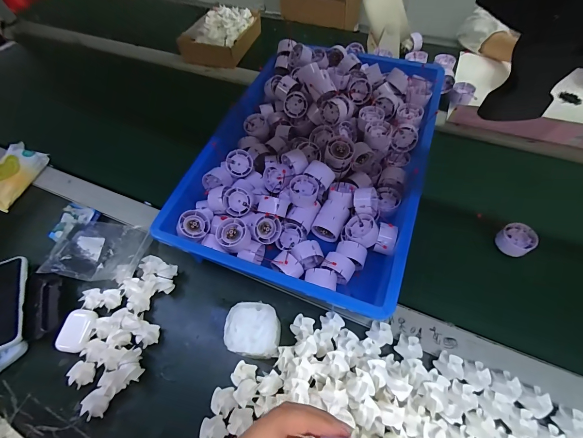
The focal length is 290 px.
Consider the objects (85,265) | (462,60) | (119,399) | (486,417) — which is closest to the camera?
(486,417)

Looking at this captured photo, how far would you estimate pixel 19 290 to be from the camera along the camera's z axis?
17.85 inches

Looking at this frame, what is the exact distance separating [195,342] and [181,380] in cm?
5.1

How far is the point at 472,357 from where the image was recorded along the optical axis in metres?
0.38

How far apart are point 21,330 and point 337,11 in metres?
2.43

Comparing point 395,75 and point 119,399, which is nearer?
point 119,399

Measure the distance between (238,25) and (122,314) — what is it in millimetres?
779

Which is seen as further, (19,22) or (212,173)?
(19,22)

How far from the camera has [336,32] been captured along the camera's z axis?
0.84 m

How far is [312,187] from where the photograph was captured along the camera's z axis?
1.535 feet

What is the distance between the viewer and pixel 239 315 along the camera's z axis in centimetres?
37.5

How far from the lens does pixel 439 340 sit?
1.302ft

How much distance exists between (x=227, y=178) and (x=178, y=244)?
14.1cm

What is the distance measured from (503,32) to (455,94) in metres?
0.26

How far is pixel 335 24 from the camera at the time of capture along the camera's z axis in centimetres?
209.7

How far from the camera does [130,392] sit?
395 mm

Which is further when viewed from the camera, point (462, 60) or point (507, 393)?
point (462, 60)

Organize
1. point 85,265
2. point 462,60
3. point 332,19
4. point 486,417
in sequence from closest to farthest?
point 486,417, point 85,265, point 462,60, point 332,19

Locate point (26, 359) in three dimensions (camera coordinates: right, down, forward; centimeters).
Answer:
(-38.8, 20.5, 42.6)

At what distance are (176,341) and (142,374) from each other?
0.185 ft

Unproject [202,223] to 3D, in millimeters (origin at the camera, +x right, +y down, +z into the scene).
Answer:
(-139, 7, 455)

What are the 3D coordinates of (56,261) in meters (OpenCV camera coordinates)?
(-0.379, 0.069, 0.468)

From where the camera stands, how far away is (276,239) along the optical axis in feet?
1.50
